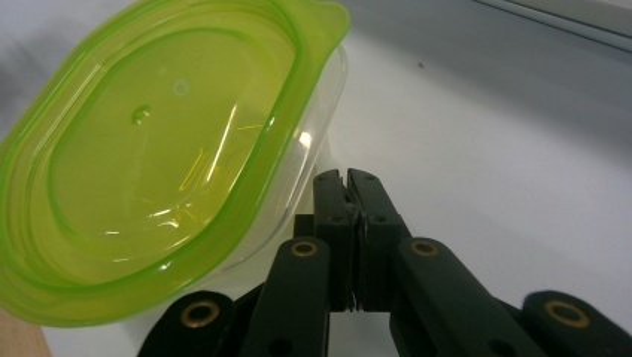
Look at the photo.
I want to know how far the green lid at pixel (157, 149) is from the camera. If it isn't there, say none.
169 millimetres
